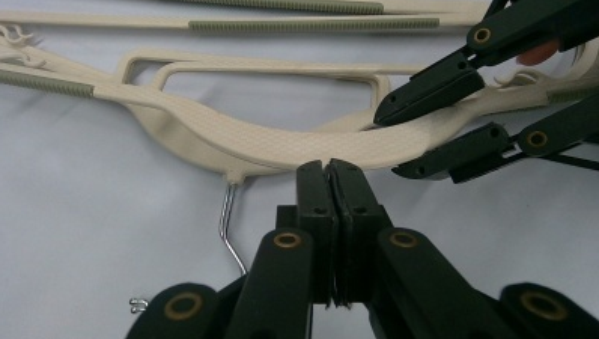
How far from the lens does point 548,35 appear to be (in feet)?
0.376

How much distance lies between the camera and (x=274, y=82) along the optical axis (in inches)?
7.55

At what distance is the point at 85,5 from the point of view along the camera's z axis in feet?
0.685

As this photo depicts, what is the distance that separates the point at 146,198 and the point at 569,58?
258 mm

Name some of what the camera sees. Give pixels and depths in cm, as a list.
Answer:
- metal hook [228, 214]: 16.4 cm

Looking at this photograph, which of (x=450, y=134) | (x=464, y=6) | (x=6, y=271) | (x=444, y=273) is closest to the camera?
(x=444, y=273)

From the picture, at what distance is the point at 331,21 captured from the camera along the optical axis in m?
0.200

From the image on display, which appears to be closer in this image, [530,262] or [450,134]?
[450,134]

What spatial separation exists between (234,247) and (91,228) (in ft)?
0.240

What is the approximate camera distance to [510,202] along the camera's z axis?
170mm

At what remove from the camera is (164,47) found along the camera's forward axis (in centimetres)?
19.9

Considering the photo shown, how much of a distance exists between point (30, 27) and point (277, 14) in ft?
0.515

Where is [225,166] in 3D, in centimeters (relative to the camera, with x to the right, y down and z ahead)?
(-3.8, -0.1, 16.7)

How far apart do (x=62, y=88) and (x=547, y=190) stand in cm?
26.3

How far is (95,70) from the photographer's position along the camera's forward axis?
0.620 ft

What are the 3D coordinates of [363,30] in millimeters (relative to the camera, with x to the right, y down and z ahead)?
(40, -87, 205)

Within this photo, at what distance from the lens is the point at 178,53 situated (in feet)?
0.646

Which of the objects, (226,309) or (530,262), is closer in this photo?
(226,309)
